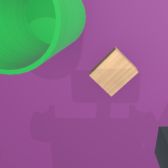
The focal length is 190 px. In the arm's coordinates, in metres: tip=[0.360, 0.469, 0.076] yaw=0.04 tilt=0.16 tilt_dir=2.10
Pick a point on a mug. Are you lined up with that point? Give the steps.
Mug: pixel (11, 11)
Spot straight below the gripper: (94, 76)
Offset right in the picture ≈ -0.074 m
Offset up in the picture ≈ 0.067 m
Picture right, in the arm's axes = (cos(yaw), sin(yaw)) = (cos(0.04), sin(0.04)) = (0.999, 0.040)
Picture up, in the arm's axes = (-sin(yaw), cos(yaw)) = (-0.040, 0.999)
Move = offset right × picture right + offset up × picture up = -0.074 × (0.999, 0.040) + 0.067 × (-0.040, 0.999) = (-0.077, 0.064) m
New position = tip + move = (0.360, 0.469) + (-0.077, 0.064) = (0.283, 0.533) m
Length of the move = √((-0.077)² + 0.064²) = 0.100 m
Lined up (within 0.02 m)? 0.100 ≥ 0.02, so no
